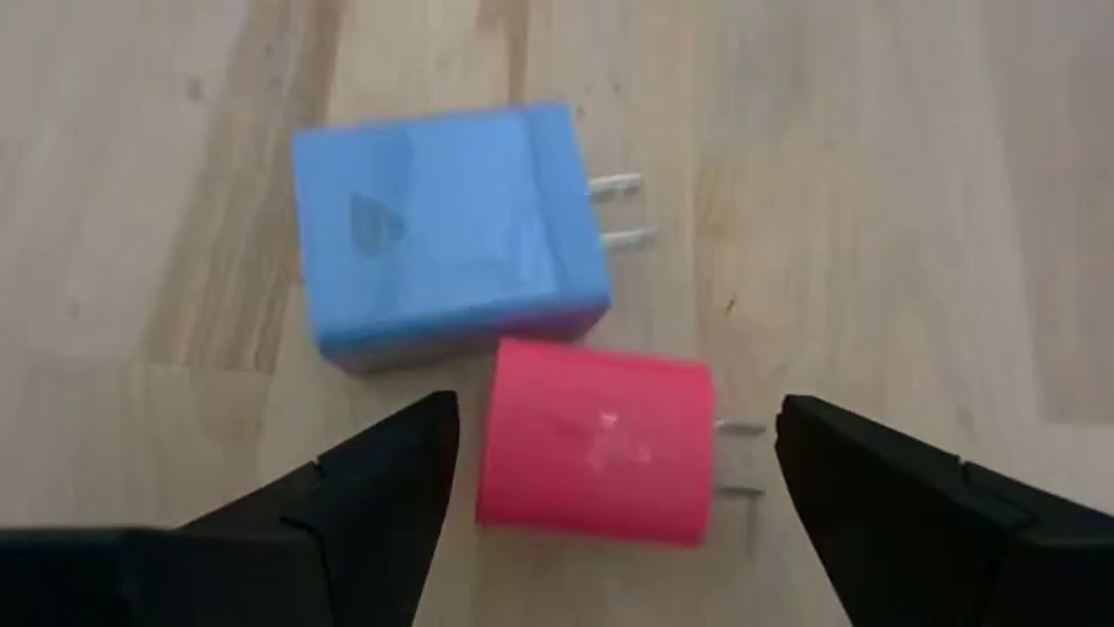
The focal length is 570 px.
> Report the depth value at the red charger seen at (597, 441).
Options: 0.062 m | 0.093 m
0.093 m
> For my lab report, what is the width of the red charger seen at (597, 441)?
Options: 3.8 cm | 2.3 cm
3.8 cm
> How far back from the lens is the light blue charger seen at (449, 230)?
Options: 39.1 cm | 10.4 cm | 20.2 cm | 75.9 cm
10.4 cm
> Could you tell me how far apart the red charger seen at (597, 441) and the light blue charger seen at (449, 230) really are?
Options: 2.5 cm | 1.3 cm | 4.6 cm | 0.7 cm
4.6 cm
